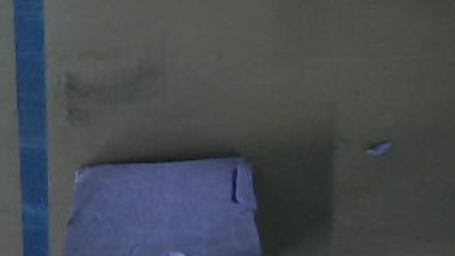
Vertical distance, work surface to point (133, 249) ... 5.0 cm
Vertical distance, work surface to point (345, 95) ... 0.0 cm
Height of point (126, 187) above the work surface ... 1.7 cm
